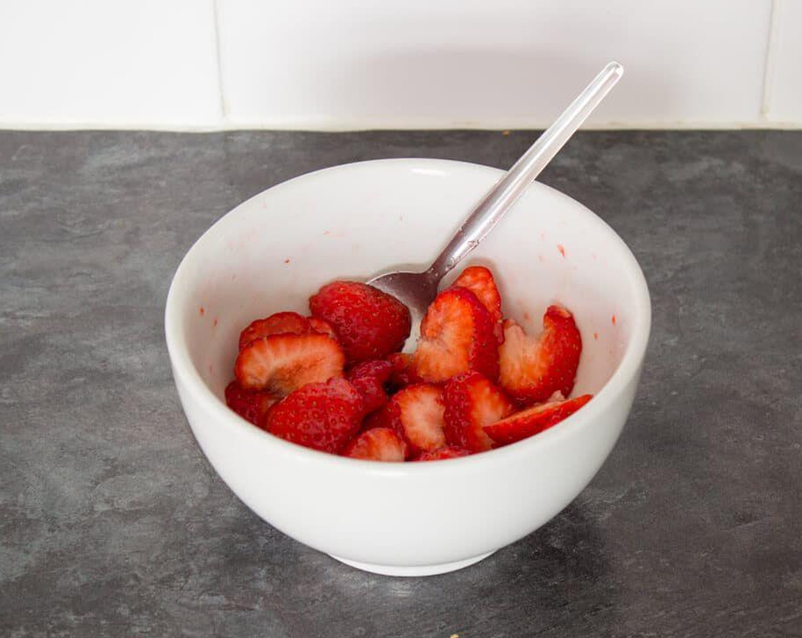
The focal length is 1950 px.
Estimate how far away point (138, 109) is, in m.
0.83
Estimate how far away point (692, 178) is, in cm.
79.1
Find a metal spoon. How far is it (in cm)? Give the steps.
Position in the image: (497, 199)
Opposite edges: (403, 302), (622, 66)
Apparent span = sqrt((622 - 403)^2 + (302 - 66)^2) = 322 px
Physical span: about 10.2 cm
Distance from the camera = focal length * physical span / apparent span = 1950 * 10.2 / 322 = 61.8 cm
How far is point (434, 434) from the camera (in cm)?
59.1
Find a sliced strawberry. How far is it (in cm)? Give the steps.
Position in the image: (534, 420)
Opposite edges: (490, 437), (592, 397)
Apparent span = sqrt((592 - 490)^2 + (437 - 397)^2) = 110 px
Physical span: about 3.2 cm
Distance from the camera = focal length * physical span / apparent span = 1950 * 3.2 / 110 = 56.7 cm
